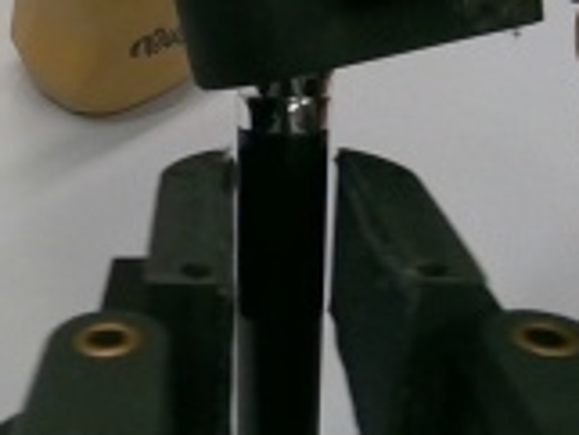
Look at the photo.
checking depth order, the spot at x=185, y=138 or the spot at x=487, y=70 nearer the camera? Tell me briefly. Answer: The spot at x=185, y=138 is nearer.
Depth to the spot at x=422, y=292, please. Answer in cm. Tell me briefly. Answer: Maybe 7.2 centimetres.
Depth of the spot at x=95, y=120 from the viewer, in cm? Tell me briefly. Answer: Its depth is about 30.4 centimetres.
What's the camera depth reading for the spot at x=77, y=217, in cm? Tell me briefly. Answer: 27.0 centimetres.
Tell me if the spot at x=512, y=361 is beyond 3 centimetres from the camera. Answer: Yes
Estimate the distance between the camera and the spot at x=418, y=415. Answer in cm. Tell me briefly. Answer: Close to 7.6 centimetres.
